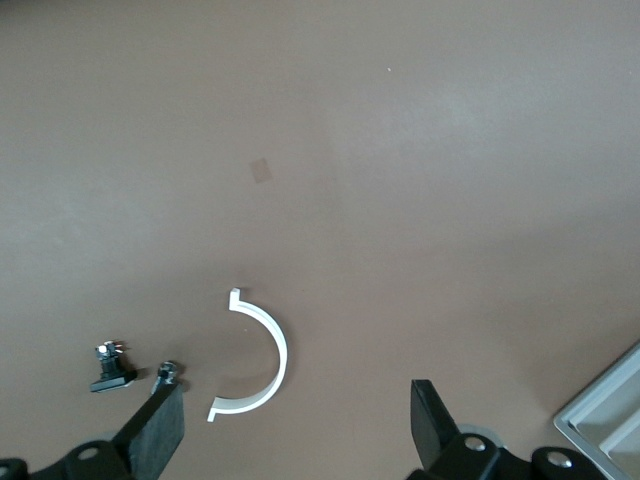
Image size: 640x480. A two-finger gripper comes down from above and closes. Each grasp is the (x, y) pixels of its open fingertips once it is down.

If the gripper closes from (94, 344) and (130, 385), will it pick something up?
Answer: Yes

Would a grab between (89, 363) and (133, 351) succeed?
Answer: Yes

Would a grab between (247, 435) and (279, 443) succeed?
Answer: No

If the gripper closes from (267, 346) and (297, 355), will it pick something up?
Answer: Yes

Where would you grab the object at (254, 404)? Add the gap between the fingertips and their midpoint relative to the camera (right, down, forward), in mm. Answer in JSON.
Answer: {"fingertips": [[272, 363], [292, 367]], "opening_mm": 29, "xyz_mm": [-58, 173, 554]}

